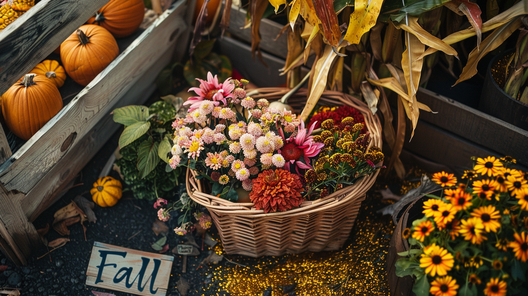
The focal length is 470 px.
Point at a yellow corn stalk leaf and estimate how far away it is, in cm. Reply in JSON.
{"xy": [319, 80], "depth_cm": 109.5}
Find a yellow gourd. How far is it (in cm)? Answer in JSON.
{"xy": [51, 72], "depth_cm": 109.6}
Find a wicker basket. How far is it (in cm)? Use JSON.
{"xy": [292, 222], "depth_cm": 99.0}
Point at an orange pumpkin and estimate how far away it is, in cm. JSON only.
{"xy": [88, 53], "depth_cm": 112.9}
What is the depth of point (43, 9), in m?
0.932
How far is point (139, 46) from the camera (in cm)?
123.0
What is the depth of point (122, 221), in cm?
120.4
